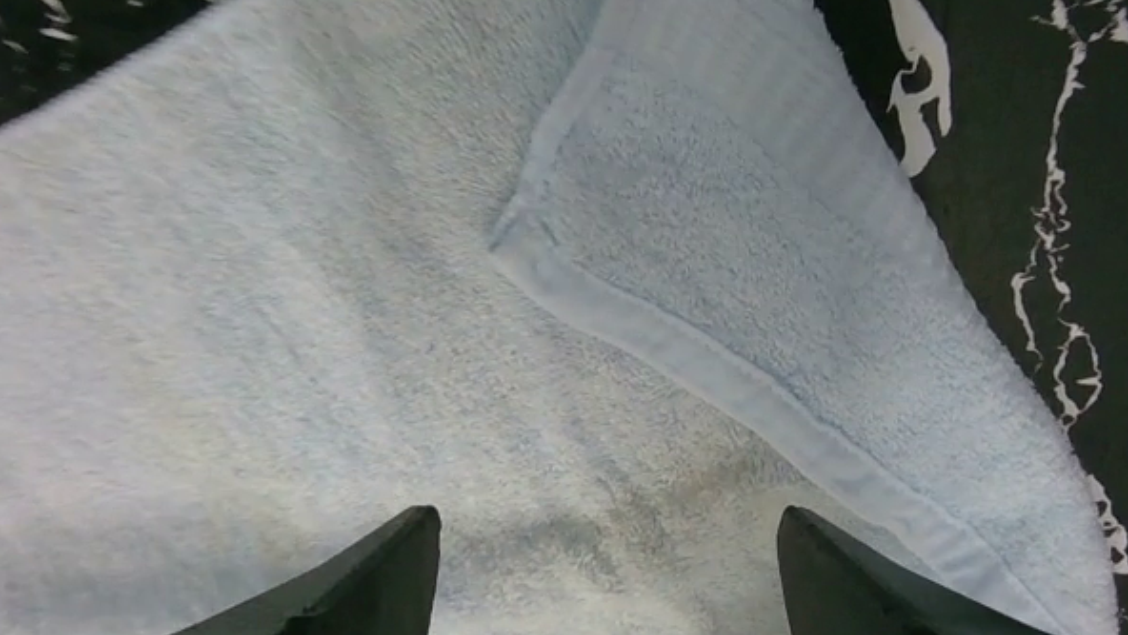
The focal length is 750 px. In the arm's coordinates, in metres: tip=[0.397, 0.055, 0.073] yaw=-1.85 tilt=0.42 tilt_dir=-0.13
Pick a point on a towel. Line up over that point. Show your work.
Towel: at (271, 342)
Spot straight below the gripper: (623, 396)
Error right in the image ≈ -0.096 m
Error up in the image ≈ 0.015 m
Image right, in the arm's axes = (cos(yaw), sin(yaw)) = (cos(-1.85), sin(-1.85)) = (-0.276, -0.961)
Image up, in the arm's axes = (-sin(yaw), cos(yaw)) = (0.961, -0.276)
Move = error right × image right + error up × image up = -0.096 × (-0.276, -0.961) + 0.015 × (0.961, -0.276) = (0.041, 0.088) m
Goal = tip + move = (0.397, 0.055) + (0.041, 0.088) = (0.438, 0.143) m
Length of the move = √(0.041² + 0.088²) = 0.097 m
Lined up before the move (within 0.02 m)? 0.097 ≥ 0.02, so no
